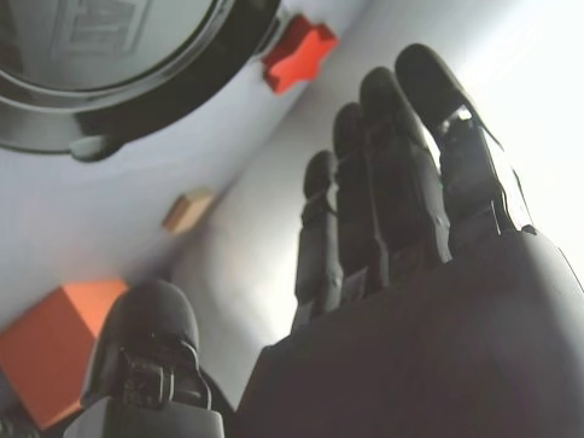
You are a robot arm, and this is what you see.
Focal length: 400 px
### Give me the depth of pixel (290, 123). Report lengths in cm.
39.7 cm

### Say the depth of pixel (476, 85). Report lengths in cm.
30.4 cm

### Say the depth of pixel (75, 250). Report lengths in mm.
371 mm

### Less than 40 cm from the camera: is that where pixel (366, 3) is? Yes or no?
Yes

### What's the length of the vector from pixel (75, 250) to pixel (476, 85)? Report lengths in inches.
14.4 in

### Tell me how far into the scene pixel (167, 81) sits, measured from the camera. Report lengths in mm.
239 mm

